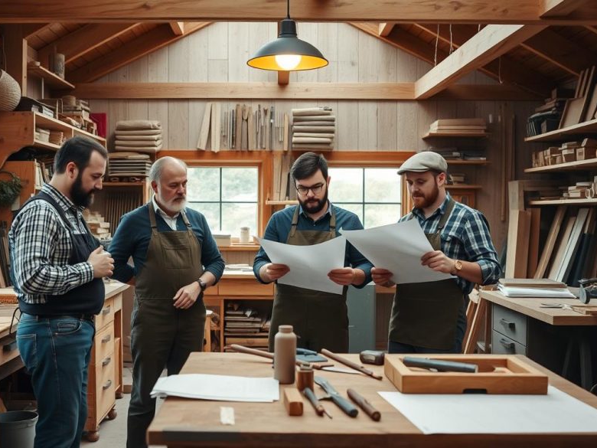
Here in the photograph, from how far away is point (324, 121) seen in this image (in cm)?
700

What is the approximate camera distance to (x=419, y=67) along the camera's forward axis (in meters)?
7.31

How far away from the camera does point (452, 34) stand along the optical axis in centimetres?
657

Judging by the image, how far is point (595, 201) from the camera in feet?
17.6

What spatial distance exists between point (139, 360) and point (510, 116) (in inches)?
211

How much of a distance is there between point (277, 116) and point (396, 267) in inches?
179

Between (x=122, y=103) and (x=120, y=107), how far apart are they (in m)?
0.06

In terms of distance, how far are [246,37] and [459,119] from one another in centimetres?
243

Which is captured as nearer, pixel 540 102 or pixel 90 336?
pixel 90 336

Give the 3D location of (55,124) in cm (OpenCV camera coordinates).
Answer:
(-199, -82, 540)

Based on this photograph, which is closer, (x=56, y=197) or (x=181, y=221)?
(x=56, y=197)

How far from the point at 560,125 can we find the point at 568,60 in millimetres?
586

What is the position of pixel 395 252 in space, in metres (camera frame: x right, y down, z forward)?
(0.40, 0.12, 2.82)

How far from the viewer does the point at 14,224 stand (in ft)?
8.68

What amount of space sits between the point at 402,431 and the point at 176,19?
11.5 feet

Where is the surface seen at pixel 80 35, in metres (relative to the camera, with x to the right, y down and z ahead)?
(-2.07, -1.79, 6.28)

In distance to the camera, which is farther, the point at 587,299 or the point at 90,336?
the point at 587,299

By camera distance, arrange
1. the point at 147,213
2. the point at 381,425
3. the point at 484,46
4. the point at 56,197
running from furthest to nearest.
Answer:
1. the point at 484,46
2. the point at 147,213
3. the point at 56,197
4. the point at 381,425

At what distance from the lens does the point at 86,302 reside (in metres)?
2.76

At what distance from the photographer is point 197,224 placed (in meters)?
3.63

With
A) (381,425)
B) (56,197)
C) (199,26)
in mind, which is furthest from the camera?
(199,26)

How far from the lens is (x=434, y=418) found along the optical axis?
5.86ft

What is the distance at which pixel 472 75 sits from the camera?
7376 millimetres
